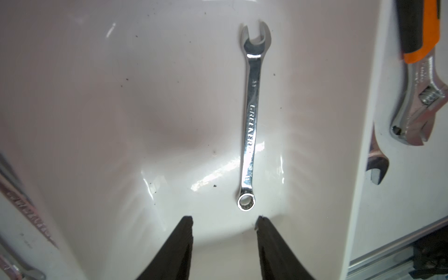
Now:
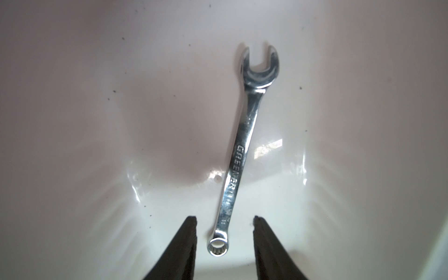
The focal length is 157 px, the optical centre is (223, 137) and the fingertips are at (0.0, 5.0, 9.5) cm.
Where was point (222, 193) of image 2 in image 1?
[243, 150]
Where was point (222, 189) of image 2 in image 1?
[241, 147]
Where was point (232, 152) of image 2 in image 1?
[242, 113]
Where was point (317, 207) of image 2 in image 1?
[297, 171]
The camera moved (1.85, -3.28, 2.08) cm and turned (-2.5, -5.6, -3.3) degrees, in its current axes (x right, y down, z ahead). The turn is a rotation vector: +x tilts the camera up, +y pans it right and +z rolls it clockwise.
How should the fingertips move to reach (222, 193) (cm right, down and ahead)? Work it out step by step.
Match in image 1: (243, 150)
Lens distortion: small
Corrected for the turn = (243, 150) rotated by (2.5, 5.6, 3.3) degrees = (258, 145)
Shift in y = 145 - 193 = -48 px
Pixels from centre = 145 - 137 = 8 px
Depth = (focal length · move down - pixels from centre · move ahead) / shift = (157 · (-3.28) - 8 · 2.08) / (-48) = (-514.96 - 16.64) / (-48) = -531.6 / (-48) = 11.1 cm
Right of the camera ≈ -0.1 cm
Down from the camera ≈ 3.7 cm
From the fingertips = (right, down, depth) - fingertips = (-0.1, 3.7, 11.1) - (0.0, 5.0, 9.5) = (-0.1, -1.3, 1.6) cm
Between the fingers? no
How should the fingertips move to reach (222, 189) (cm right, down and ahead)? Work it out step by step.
Match in image 1: (241, 147)
Lens distortion: small
Corrected for the turn = (241, 147) rotated by (2.5, 5.6, 3.3) degrees = (256, 142)
Shift in y = 142 - 189 = -47 px
Pixels from centre = 142 - 137 = 5 px
Depth = (focal length · move down - pixels from centre · move ahead) / shift = (157 · (-3.28) - 5 · 2.08) / (-47) = (-514.96 - 10.4) / (-47) = -525.36 / (-47) = 11.2 cm
Right of the camera ≈ -0.1 cm
Down from the camera ≈ 3.4 cm
From the fingertips = (right, down, depth) - fingertips = (-0.1, 3.4, 11.2) - (0.0, 5.0, 9.5) = (-0.1, -1.6, 1.7) cm
Between the fingers? no
